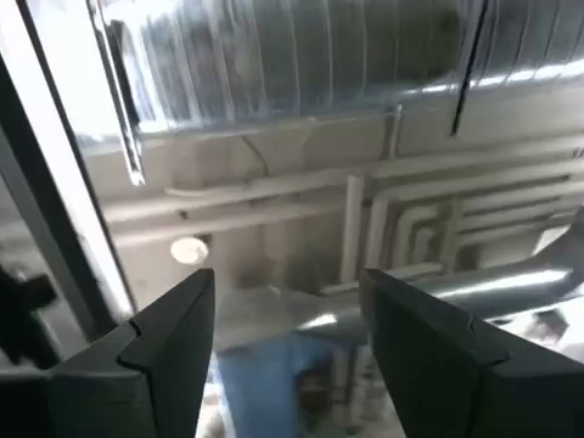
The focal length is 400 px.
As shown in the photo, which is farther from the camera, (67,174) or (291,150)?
(291,150)

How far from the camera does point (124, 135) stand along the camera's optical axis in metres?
1.453

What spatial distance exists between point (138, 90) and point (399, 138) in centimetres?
129.0

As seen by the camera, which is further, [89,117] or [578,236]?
[578,236]

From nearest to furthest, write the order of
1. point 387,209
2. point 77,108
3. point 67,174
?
point 67,174, point 77,108, point 387,209

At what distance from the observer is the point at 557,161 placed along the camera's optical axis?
7.760 ft

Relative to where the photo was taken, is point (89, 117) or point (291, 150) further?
point (291, 150)

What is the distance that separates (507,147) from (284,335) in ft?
5.178

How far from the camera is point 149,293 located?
2.383 metres

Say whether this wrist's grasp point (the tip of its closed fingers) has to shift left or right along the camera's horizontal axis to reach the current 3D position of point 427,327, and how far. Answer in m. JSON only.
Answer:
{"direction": "right", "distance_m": 0.024}

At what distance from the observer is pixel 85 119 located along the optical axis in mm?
1369

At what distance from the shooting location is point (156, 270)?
90.40 inches

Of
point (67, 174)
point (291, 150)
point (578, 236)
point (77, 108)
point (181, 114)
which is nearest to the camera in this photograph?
point (67, 174)

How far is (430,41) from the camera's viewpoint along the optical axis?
1.490 m

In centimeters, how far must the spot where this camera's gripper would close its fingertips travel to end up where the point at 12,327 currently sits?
73.9

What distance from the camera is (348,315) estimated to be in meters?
2.296

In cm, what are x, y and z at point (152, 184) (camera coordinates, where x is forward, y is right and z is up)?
(197.2, -71.2, 17.7)

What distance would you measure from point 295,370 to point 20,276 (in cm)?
199.6

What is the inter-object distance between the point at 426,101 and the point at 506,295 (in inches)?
58.33

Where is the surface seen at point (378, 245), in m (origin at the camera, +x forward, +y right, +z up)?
(2.534, 0.536, -0.162)

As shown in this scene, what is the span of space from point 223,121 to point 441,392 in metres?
1.553

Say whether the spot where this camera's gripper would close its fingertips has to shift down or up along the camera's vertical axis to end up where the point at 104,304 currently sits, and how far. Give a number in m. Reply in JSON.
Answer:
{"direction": "down", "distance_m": 0.285}

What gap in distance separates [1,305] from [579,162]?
2.815m

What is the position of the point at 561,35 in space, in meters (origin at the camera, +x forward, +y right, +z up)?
(1.615, 1.043, 0.712)

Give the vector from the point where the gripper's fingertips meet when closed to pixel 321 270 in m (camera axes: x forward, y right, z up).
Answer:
(2.505, 0.186, -0.317)

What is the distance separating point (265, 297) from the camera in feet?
7.980

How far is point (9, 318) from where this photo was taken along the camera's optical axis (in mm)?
633
